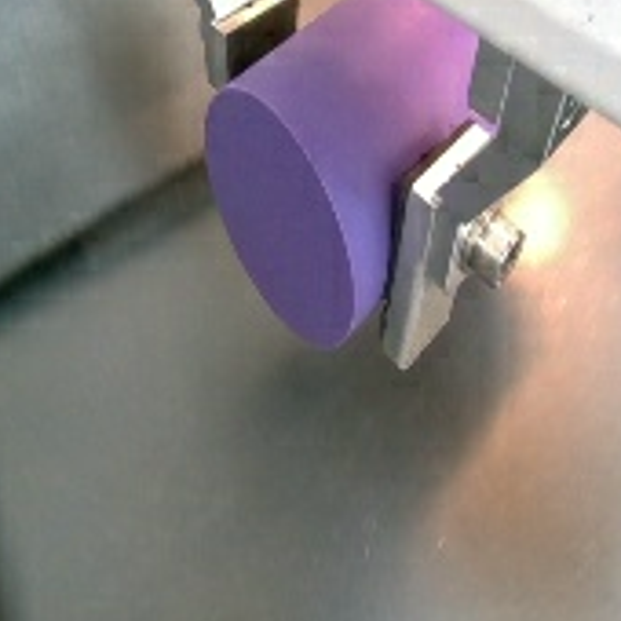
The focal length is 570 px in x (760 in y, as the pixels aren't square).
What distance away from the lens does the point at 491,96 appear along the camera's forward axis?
0.342 ft

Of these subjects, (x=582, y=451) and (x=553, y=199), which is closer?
(x=582, y=451)

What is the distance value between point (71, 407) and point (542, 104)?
0.140m

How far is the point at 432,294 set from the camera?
0.414ft

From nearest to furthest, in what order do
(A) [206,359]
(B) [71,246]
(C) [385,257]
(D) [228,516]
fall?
(C) [385,257] → (D) [228,516] → (A) [206,359] → (B) [71,246]

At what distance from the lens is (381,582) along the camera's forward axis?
13.9 cm

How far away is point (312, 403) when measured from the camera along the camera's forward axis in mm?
166

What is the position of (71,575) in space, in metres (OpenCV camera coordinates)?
(-0.062, 0.051, 0.142)

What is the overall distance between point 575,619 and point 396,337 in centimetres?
6.6

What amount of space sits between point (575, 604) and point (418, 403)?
55mm

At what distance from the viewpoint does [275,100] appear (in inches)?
4.84

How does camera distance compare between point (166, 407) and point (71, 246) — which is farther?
point (71, 246)

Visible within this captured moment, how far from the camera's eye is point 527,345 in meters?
0.174

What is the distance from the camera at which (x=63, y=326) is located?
18.4cm

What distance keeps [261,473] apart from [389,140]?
0.074m

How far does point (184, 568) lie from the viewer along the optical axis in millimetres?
142

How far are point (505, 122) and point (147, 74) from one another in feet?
0.458

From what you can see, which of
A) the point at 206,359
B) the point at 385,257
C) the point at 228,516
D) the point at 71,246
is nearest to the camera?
the point at 385,257

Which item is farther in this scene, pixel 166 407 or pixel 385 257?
pixel 166 407

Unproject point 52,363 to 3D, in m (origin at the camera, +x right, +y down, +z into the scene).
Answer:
(-0.081, 0.013, 0.177)

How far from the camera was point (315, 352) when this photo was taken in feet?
0.574

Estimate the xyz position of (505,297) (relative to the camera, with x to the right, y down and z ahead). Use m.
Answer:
(0.062, -0.003, 0.183)

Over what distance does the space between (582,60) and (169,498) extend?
12.5 cm
